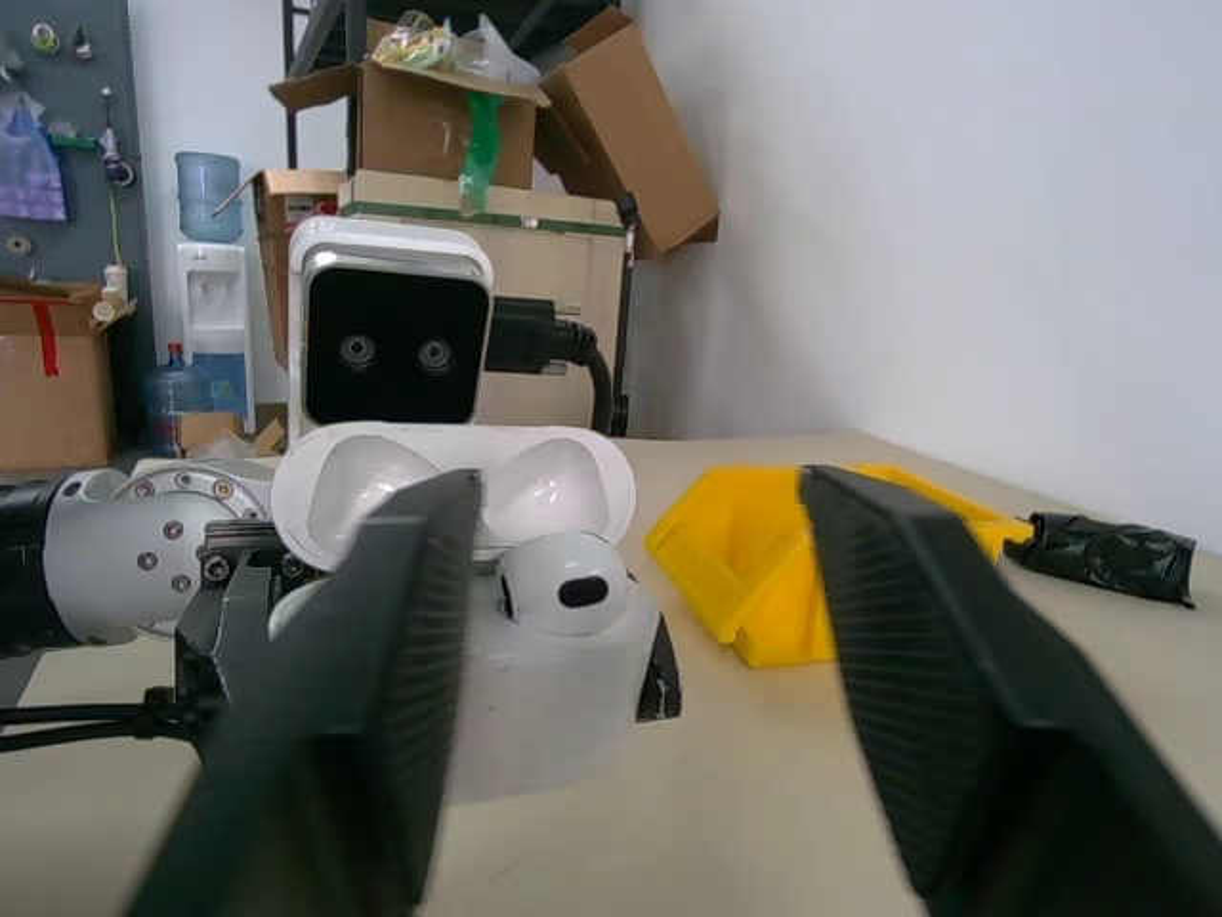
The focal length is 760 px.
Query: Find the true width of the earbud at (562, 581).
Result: 1.8 cm
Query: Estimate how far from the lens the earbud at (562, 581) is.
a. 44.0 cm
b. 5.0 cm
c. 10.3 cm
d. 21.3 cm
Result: c
